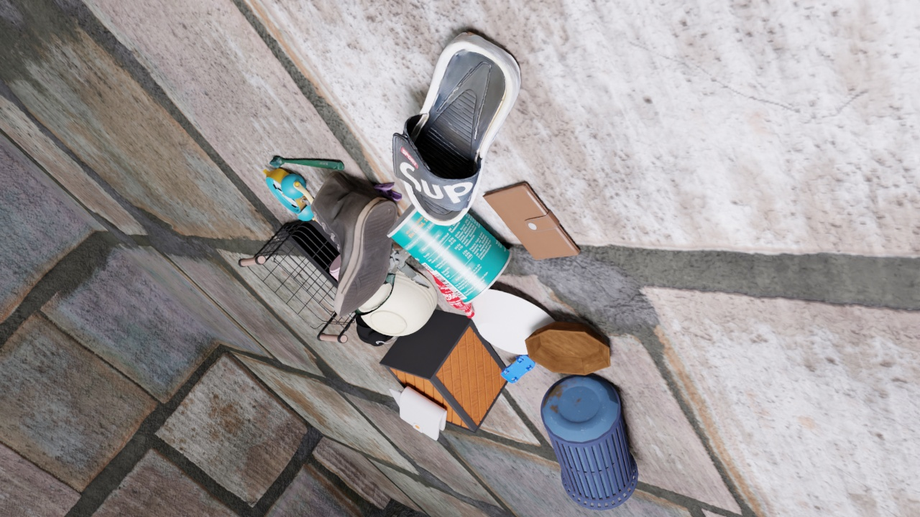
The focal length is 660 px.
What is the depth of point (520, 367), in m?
1.20
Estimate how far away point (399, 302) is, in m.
1.14
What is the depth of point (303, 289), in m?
1.25
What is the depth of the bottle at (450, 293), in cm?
101.2
